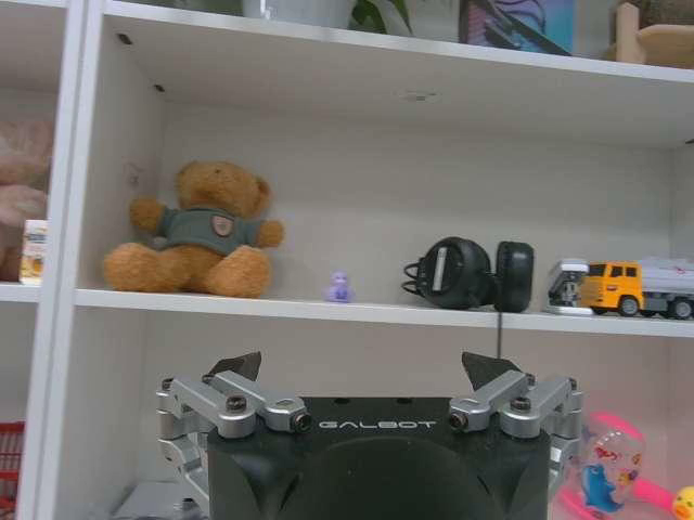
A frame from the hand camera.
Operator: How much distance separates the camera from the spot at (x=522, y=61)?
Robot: The spot at (x=522, y=61) is at a depth of 0.552 m.
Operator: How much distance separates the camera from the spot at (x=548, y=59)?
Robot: The spot at (x=548, y=59) is at a depth of 0.556 m.
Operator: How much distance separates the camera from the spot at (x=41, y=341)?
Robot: The spot at (x=41, y=341) is at a depth of 0.475 m.
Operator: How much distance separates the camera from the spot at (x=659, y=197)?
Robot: The spot at (x=659, y=197) is at a depth of 0.810 m.
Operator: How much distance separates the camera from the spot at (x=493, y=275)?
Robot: The spot at (x=493, y=275) is at a depth of 0.550 m.
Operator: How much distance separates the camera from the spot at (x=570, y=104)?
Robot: The spot at (x=570, y=104) is at a depth of 0.651 m.
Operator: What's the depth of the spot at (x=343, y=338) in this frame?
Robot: From the lens, the spot at (x=343, y=338) is about 0.741 m away.
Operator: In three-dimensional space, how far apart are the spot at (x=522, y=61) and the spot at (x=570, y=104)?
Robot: The spot at (x=522, y=61) and the spot at (x=570, y=104) are 0.155 m apart.
